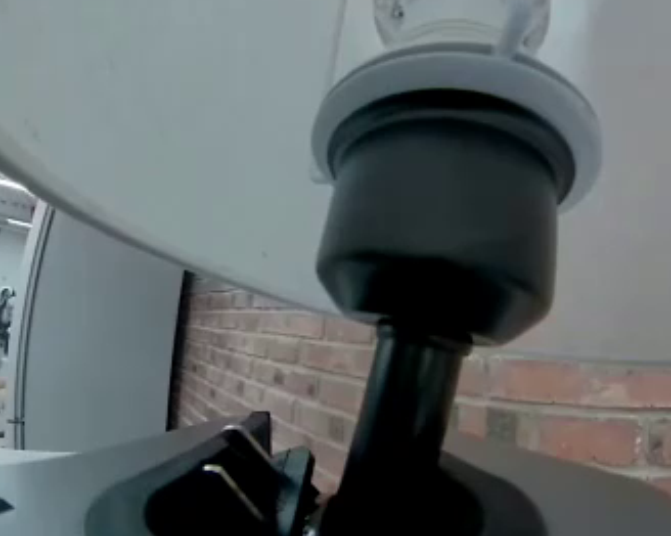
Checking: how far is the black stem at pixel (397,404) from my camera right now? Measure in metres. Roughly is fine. 0.07 m.
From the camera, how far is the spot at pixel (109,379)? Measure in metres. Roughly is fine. 0.85 m.
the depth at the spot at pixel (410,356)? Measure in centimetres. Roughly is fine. 7 cm.
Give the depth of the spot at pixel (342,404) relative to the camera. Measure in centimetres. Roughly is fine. 50 cm.
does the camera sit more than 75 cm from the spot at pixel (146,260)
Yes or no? Yes.
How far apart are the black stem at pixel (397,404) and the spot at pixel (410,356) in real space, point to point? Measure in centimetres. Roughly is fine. 1 cm.
